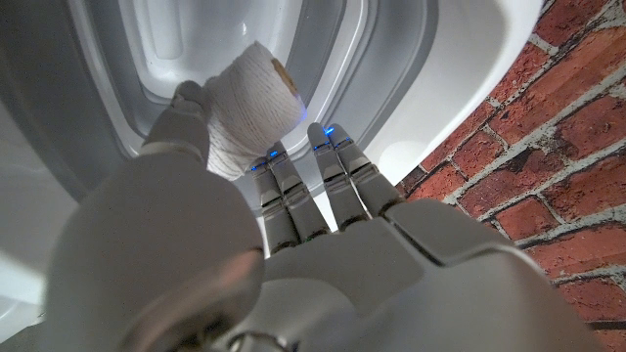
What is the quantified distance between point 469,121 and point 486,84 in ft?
1.374

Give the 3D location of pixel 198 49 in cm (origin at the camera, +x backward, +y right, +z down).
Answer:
(-23.3, -11.7, -12.9)

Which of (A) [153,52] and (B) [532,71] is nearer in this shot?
(A) [153,52]

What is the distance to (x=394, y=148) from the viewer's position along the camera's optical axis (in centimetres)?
18.7

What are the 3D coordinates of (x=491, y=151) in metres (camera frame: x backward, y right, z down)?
(-0.442, 0.370, -0.056)

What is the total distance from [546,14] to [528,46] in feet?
0.130

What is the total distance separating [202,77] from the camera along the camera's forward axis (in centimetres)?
25.6

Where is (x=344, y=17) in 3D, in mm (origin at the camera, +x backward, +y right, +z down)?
(-181, 30, -125)

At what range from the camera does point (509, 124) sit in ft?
1.340

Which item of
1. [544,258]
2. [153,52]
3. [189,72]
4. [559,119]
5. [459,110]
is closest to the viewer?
[459,110]

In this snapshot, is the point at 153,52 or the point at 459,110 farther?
the point at 153,52

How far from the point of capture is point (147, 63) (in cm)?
22.4

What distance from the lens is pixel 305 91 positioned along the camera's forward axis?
243 millimetres

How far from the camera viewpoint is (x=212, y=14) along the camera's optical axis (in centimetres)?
21.5

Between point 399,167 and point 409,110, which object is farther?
point 399,167

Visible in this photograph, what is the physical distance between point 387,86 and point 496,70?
7.1 cm

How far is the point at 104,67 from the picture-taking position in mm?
147

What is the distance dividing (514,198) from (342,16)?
0.477m

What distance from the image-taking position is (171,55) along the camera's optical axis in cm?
22.8

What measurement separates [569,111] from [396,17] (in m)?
0.396

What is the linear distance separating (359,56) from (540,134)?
403 millimetres

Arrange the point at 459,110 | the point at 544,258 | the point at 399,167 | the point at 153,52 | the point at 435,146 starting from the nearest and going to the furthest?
1. the point at 459,110
2. the point at 435,146
3. the point at 399,167
4. the point at 153,52
5. the point at 544,258

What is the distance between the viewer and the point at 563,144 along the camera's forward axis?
35.3cm
